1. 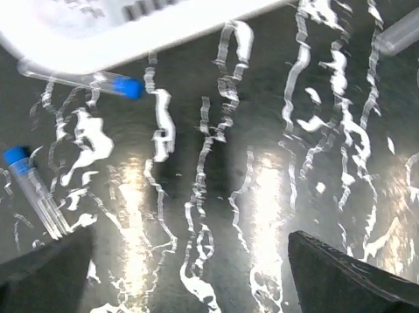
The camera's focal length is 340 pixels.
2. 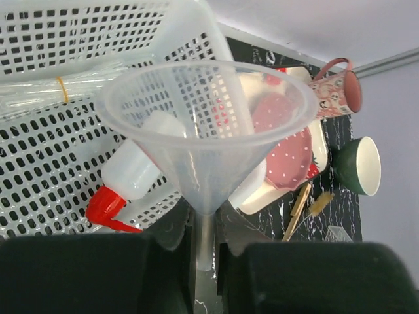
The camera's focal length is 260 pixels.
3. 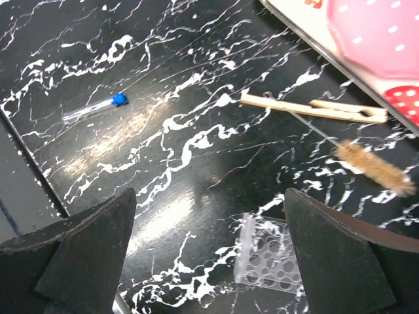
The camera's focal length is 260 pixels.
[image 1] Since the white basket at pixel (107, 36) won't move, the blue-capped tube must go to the right in the image to meet it.
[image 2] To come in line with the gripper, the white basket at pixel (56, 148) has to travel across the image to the right.
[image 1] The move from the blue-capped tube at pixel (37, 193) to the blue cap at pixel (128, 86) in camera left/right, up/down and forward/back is 7.4 cm right, 7.4 cm up and 2.3 cm back.
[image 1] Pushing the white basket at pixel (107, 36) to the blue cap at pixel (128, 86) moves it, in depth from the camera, farther
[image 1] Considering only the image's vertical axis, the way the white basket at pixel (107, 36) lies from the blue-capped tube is up.
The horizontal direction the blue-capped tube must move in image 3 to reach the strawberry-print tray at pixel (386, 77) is right.
